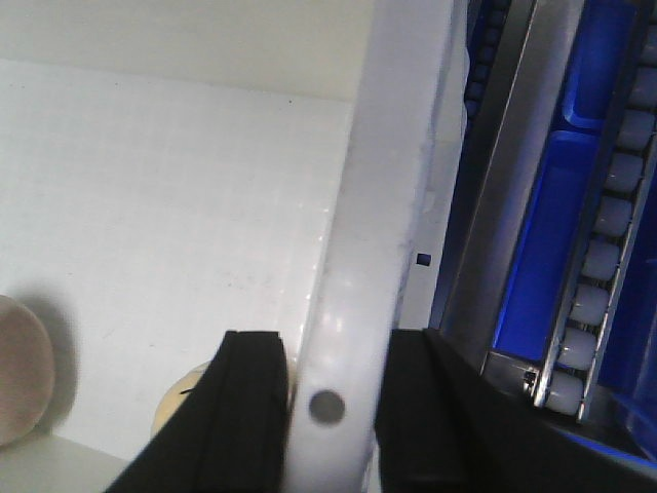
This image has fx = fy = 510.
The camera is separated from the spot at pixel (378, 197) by 9.0 cm.
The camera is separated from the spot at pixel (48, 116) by 38.2 cm.
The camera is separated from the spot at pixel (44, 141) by 38.2 cm.
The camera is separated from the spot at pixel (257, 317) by 33.2 cm.
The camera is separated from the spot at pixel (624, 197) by 40.1 cm.
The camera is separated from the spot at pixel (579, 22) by 39.9 cm.
